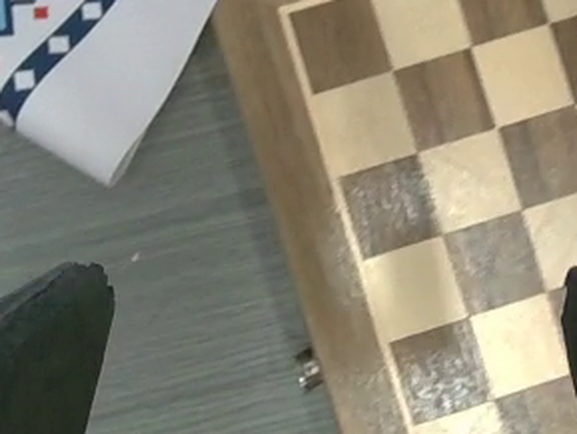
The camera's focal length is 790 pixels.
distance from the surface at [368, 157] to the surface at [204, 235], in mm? 71
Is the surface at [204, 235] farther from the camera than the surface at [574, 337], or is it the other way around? surface at [204, 235]
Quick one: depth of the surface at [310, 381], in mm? 287
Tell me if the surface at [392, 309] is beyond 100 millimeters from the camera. yes
